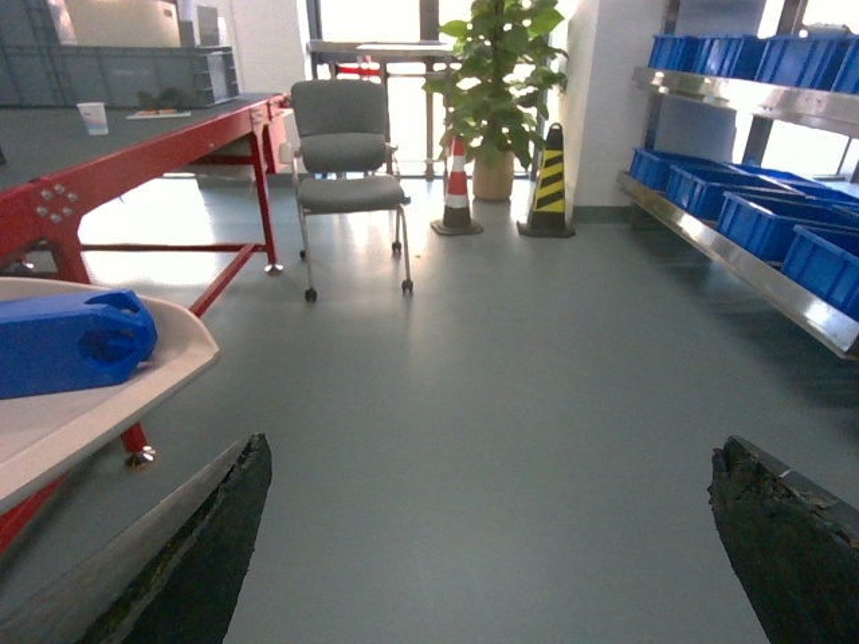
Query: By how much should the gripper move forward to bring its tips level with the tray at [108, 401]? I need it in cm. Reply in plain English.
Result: The gripper's remaining advance to be level with the tray at [108, 401] is 13.5 centimeters.
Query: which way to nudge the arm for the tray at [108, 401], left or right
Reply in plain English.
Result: To grasp the tray at [108, 401], the jaws have to slide left.
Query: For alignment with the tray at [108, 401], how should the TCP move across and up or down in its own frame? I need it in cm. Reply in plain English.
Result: Aligning the claw with the tray at [108, 401] in the gripper's own frame takes 17.8 centimeters to the left and 9.5 centimeters down.
